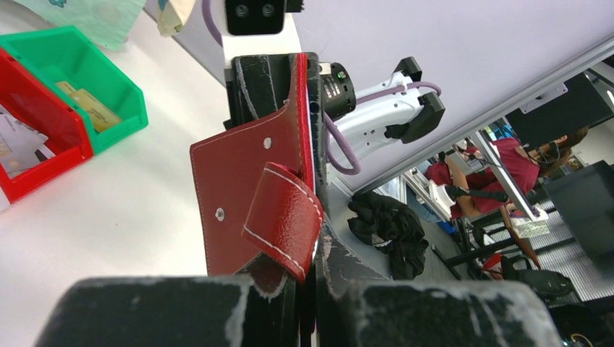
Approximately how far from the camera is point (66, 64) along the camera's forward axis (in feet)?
1.70

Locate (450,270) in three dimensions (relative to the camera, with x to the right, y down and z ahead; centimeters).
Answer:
(165.6, 116.1, 374.2)

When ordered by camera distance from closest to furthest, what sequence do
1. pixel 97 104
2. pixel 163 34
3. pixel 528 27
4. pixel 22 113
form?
pixel 22 113, pixel 97 104, pixel 163 34, pixel 528 27

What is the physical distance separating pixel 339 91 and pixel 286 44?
92mm

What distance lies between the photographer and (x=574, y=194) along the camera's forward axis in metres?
3.96

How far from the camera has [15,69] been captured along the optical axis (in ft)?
1.32

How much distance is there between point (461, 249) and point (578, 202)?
1.52m

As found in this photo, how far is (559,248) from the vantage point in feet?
12.93

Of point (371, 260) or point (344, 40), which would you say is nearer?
point (344, 40)

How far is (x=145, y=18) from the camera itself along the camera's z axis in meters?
0.74

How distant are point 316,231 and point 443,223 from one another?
15.427 feet

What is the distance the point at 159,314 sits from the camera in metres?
0.03

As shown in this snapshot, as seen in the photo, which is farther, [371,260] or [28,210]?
[371,260]

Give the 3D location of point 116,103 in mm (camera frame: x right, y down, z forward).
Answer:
(-343, -125, 543)

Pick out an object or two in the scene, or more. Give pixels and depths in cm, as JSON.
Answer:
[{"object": "green bin", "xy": [124, 94], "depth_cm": 53.2}, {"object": "white card", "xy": [17, 137], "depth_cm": 42.2}]

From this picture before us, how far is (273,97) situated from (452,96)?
28.70 inches

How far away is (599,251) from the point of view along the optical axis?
141.37 inches

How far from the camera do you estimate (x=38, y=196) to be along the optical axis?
0.42 meters
